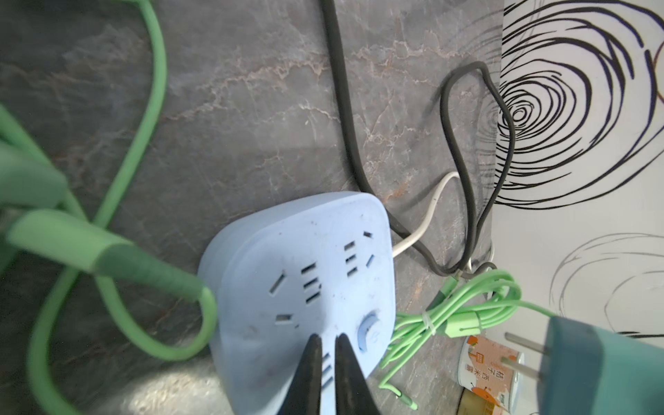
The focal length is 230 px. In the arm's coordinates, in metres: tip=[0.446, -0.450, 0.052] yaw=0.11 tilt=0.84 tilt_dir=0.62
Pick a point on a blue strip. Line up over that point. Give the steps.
Blue strip: at (305, 280)
Where the gripper would land: (318, 333)
Gap right in the picture ≈ -0.006 m
Gap up in the picture ≈ 0.024 m
Picture right, in the arm's axes = (cos(yaw), sin(yaw)) = (cos(0.11), sin(0.11)) = (0.994, 0.110)
Picture up, in the arm's axes = (-sin(yaw), cos(yaw)) = (-0.110, 0.994)
Move = gap right × picture right + gap up × picture up = -0.006 × (0.994, 0.110) + 0.024 × (-0.110, 0.994) = (-0.009, 0.023) m
Target = tip + move = (0.446, -0.450) + (-0.009, 0.023) = (0.437, -0.427) m
Length of the move = √((-0.009)² + 0.023²) = 0.025 m
Lined up before the move (within 0.02 m)? 0.025 ≥ 0.02, so no
